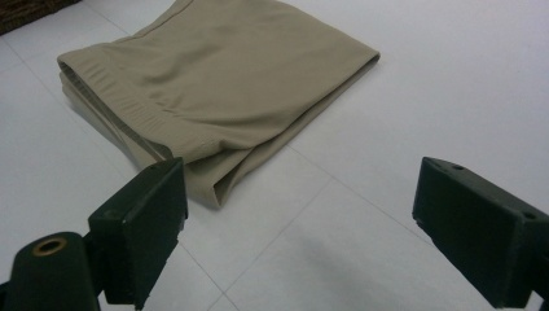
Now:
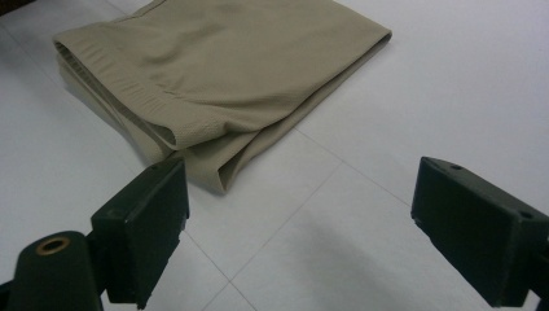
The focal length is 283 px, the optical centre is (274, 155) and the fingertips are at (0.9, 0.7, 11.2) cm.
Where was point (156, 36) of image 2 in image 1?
[155, 56]
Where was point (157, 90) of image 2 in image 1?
[156, 108]
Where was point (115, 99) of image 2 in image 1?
[116, 117]
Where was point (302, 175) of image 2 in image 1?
[293, 191]
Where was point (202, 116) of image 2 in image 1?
[198, 134]
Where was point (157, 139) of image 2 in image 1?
[155, 155]
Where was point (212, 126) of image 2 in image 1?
[209, 144]
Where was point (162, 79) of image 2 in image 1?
[161, 98]
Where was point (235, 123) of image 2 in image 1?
[230, 141]
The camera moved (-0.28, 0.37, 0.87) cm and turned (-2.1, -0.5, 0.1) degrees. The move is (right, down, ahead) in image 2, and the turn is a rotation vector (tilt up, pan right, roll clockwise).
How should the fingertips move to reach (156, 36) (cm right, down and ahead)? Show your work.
Match in image 1: (155, 56)
Lens distortion: small
Without the rotation = (155, 56) rotated by (2.1, 0.5, -0.1) degrees = (156, 45)
Shift in y = 45 - 36 = 9 px, too small to triangulate
Depth by eye ≈ 21.9 cm
Right of the camera = (x - centre x) * depth / focal length = (156 - 274) * 21.9 / 283 = -9.1 cm
Down from the camera = (y - centre y) * depth / focal length = (36 - 155) * 21.9 / 283 = -9.2 cm
From the fingertips = (right, down, depth) - fingertips = (-9.1, -9.2, 21.9) - (0.9, 0.7, 11.2) = (-10.0, -9.9, 10.7) cm
Is that point where the fingertips would close? no
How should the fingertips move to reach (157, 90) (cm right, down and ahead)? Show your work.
Match in image 1: (156, 108)
Lens distortion: small
Without the rotation = (156, 108) rotated by (2.1, 0.5, -0.1) degrees = (158, 98)
Shift in y = 98 - 90 = 8 px, too small to triangulate
Depth by eye ≈ 18.2 cm
Right of the camera = (x - centre x) * depth / focal length = (157 - 274) * 18.2 / 283 = -7.5 cm
Down from the camera = (y - centre y) * depth / focal length = (90 - 155) * 18.2 / 283 = -4.2 cm
From the fingertips = (right, down, depth) - fingertips = (-7.5, -4.2, 18.2) - (0.9, 0.7, 11.2) = (-8.4, -4.9, 7.0) cm
Is that point where the fingertips would close? no
